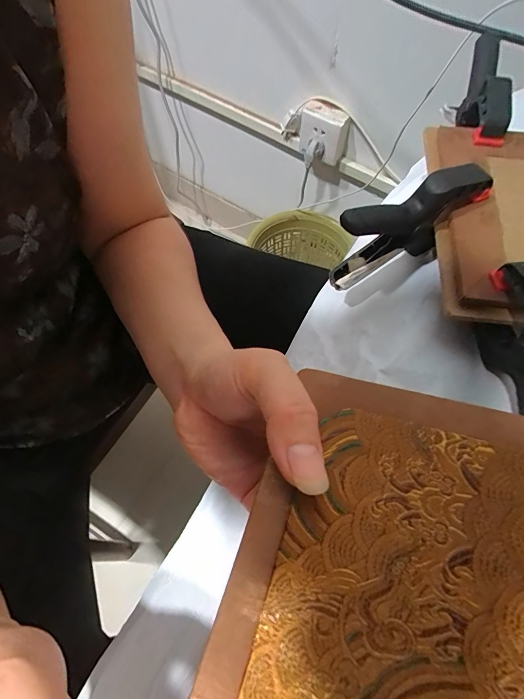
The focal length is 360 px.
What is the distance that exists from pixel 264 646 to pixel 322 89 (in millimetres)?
824

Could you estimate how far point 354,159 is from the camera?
29.26 inches

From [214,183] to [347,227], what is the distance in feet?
3.32

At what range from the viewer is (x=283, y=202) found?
967 mm

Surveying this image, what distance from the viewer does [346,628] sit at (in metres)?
0.11

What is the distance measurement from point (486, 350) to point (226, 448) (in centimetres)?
16.8

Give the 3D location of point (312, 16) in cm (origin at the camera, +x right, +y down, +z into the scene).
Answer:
(8.8, -57.3, 61.1)

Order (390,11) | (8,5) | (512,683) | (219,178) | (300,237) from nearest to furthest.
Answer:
(512,683)
(8,5)
(390,11)
(300,237)
(219,178)

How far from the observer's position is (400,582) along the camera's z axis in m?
0.12

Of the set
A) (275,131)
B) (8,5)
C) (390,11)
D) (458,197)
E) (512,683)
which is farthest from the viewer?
(275,131)

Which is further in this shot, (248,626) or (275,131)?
(275,131)

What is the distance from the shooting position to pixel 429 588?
11.5cm

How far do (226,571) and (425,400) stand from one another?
14.5cm

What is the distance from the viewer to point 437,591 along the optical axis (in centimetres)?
11.4

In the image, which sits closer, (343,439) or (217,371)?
(343,439)

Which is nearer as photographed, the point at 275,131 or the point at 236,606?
the point at 236,606

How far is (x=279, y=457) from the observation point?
0.13 meters

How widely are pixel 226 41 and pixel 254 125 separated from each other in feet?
0.52

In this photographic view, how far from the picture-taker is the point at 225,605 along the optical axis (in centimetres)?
12.5

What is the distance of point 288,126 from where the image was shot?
76.0cm

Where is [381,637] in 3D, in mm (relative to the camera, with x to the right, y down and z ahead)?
(37, 90, 111)

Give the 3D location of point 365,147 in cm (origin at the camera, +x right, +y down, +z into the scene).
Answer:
(20.8, -40.6, 71.3)
